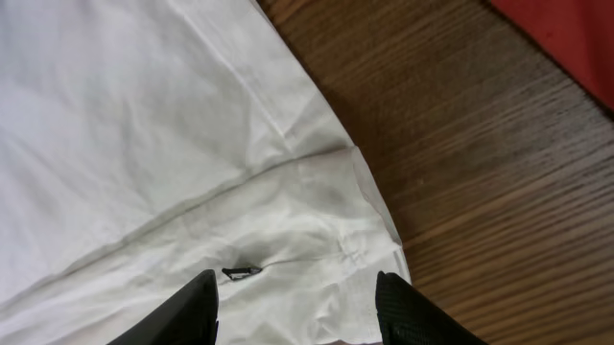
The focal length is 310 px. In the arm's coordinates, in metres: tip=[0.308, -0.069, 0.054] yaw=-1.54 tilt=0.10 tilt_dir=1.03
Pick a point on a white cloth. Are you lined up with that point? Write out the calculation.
White cloth: at (163, 102)
Where the gripper would land: (315, 199)
Error right in the image ~ -0.074 m
Error up in the image ~ 0.044 m
Image right, in the arm's axes = (cos(yaw), sin(yaw)) = (cos(-1.54), sin(-1.54)) = (0.031, -1.000)
Image up, in the arm's axes = (-sin(yaw), cos(yaw)) = (1.000, 0.031)
Move = error right * image right + error up * image up = -0.074 * (0.031, -1.000) + 0.044 * (1.000, 0.031) = (0.042, 0.075) m
New position = tip + move = (0.308, -0.069) + (0.042, 0.075) = (0.350, 0.006) m
Distance to move = sqrt(0.042**2 + 0.075**2) = 0.086 m
Lined up (within 0.02 m)? 0.086 >= 0.02, so no
